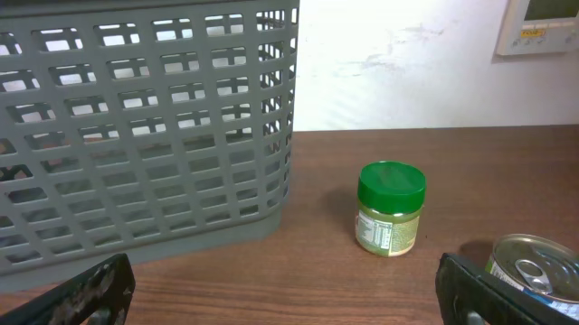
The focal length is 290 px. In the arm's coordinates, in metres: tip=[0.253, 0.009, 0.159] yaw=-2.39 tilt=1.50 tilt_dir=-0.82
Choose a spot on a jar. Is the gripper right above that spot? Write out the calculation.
Jar: at (389, 208)
Going straight down, the gripper lands: below the picture
Gap right in the picture: about 0.093 m
Gap up in the picture: about 0.161 m
Picture right, in the arm's axes = (cos(yaw), sin(yaw)) = (cos(-2.39), sin(-2.39)) = (-0.731, -0.683)
Picture up, in the arm's axes = (-sin(yaw), cos(yaw)) = (0.683, -0.731)
Move = gap right * picture right + gap up * picture up = 0.093 * (-0.731, -0.683) + 0.161 * (0.683, -0.731) = (0.042, -0.181) m
Goal = tip + move = (0.253, 0.009) + (0.042, -0.181) = (0.295, -0.172) m
Length of the move = sqrt(0.042^2 + (-0.181)^2) = 0.186 m
Lined up (within 0.02 m)? 0.186 >= 0.02, so no
